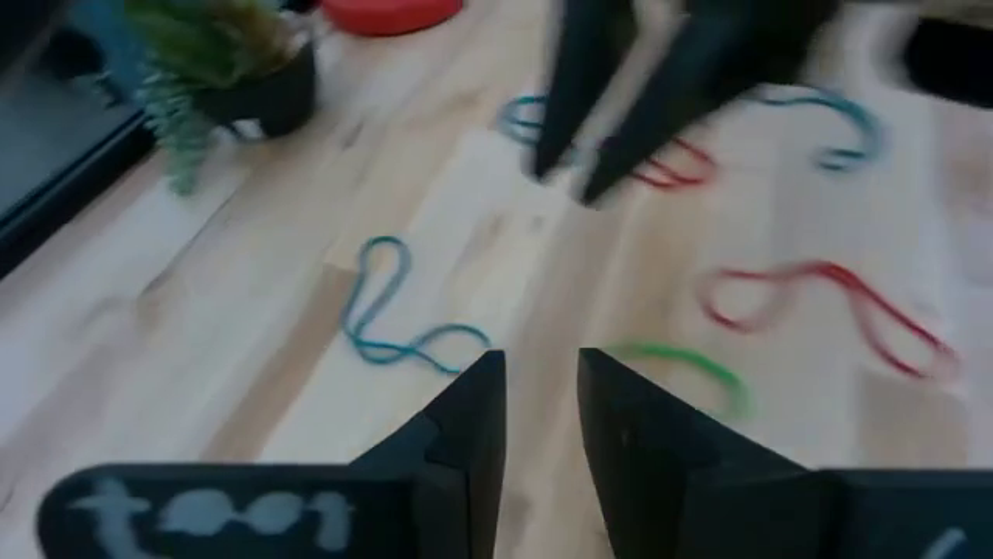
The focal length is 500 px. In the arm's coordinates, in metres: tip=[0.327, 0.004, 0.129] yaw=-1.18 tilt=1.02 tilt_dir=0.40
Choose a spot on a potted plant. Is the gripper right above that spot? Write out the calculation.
Potted plant: at (228, 64)
Going straight down, the gripper lands at: (529, 527)
Gap right in the picture ≈ -0.184 m
Gap up in the picture ≈ 0.256 m
Picture right, in the arm's axes = (cos(yaw), sin(yaw)) = (cos(-1.18), sin(-1.18)) = (0.381, -0.925)
Picture up, in the arm's axes = (-sin(yaw), cos(yaw)) = (0.925, 0.381)
Move = gap right × picture right + gap up × picture up = -0.184 × (0.381, -0.925) + 0.256 × (0.925, 0.381) = (0.167, 0.268) m
Goal = tip + move = (0.327, 0.004) + (0.167, 0.268) = (0.494, 0.272) m
Distance to move = √(0.167² + 0.268²) = 0.316 m
Lined up (within 0.02 m)? 0.316 ≥ 0.02, so no
